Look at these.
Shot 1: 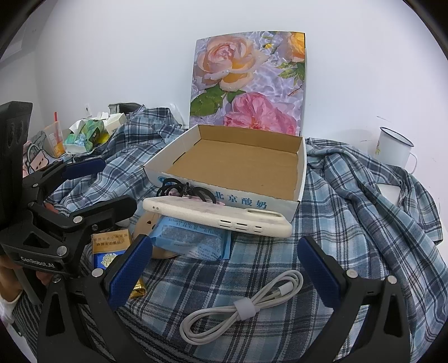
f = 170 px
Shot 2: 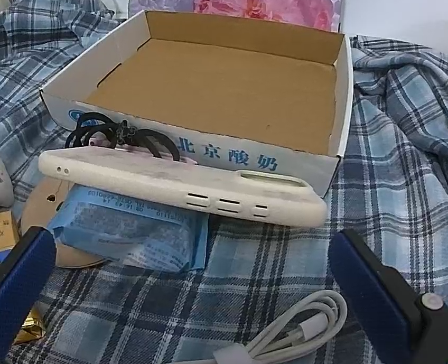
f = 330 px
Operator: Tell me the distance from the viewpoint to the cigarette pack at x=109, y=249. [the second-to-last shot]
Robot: 15.4 centimetres
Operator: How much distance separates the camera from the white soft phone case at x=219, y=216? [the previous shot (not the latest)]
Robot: 14.3 centimetres
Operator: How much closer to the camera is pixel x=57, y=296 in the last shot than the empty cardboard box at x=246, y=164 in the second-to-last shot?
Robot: 14.9 centimetres
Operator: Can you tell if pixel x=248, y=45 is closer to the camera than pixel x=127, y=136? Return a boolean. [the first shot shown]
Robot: True
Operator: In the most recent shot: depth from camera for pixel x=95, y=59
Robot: 29.0 centimetres
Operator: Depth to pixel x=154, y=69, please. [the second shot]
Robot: 32.2 centimetres
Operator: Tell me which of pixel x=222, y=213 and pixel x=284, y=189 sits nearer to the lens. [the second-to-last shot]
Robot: Pixel x=222, y=213
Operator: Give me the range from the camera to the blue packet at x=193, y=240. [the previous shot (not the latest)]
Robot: 15.6 centimetres
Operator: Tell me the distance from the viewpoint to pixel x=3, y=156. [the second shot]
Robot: 22.3 centimetres
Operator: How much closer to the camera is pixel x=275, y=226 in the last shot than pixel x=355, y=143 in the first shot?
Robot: 18.6 centimetres
